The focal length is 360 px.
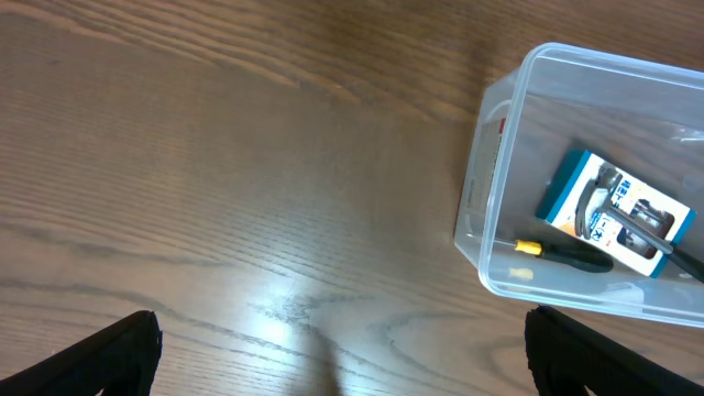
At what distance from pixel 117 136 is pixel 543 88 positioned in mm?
402

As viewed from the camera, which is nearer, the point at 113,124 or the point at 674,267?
the point at 113,124

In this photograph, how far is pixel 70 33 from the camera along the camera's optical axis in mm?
316

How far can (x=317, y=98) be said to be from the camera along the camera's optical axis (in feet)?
1.102

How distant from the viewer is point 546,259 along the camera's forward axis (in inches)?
14.03

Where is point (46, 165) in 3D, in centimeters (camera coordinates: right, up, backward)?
(-28.4, 3.0, -32.6)

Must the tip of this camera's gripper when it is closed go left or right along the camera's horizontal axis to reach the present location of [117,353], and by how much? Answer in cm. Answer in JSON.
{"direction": "left", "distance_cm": 5.1}

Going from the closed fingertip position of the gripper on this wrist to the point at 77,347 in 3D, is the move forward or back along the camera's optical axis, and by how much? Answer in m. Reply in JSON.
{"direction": "back", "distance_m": 0.024}

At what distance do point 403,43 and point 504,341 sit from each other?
0.319 m

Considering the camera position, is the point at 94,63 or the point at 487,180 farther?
the point at 94,63

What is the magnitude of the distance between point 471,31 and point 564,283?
25.2 cm

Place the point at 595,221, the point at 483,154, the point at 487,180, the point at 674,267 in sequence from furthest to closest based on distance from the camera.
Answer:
the point at 674,267 > the point at 595,221 > the point at 483,154 > the point at 487,180

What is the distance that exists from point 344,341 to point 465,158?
0.220 meters

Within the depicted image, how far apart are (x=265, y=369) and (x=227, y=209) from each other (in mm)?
166

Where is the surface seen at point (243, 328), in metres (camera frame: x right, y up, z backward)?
(-0.111, -0.130, -0.354)

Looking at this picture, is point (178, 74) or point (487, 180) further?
point (178, 74)

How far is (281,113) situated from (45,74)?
0.212 metres

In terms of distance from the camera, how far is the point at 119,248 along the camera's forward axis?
338 millimetres

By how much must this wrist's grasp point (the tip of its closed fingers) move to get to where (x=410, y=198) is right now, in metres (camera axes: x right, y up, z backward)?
(0.056, 0.033, -0.256)

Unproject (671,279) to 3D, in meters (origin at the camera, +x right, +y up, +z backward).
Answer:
(0.339, -0.088, -0.378)

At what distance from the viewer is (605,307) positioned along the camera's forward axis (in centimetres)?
27.1

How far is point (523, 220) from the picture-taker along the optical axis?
0.361 meters

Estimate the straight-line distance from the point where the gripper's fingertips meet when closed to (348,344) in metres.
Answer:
0.292

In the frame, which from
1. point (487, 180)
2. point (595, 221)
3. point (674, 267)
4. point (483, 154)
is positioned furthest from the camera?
point (674, 267)

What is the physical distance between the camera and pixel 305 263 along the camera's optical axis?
351 mm

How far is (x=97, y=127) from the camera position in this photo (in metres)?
0.325

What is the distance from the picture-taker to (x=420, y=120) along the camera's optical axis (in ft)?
1.130
